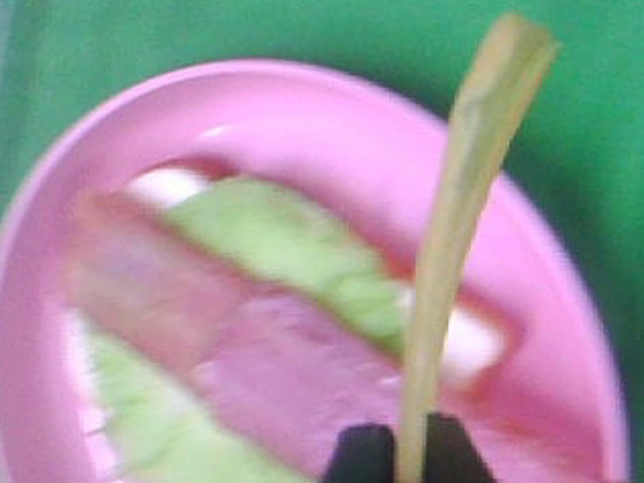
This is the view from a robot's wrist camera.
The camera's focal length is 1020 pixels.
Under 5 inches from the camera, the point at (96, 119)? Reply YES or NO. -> NO
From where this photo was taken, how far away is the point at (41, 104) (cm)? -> 36.8 centimeters
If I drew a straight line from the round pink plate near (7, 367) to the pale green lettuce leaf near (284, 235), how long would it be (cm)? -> 11.1 centimeters
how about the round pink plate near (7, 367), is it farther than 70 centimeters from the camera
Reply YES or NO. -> NO
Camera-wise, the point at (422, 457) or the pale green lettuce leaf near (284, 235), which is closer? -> the point at (422, 457)
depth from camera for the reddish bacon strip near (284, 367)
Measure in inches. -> 11.7 inches
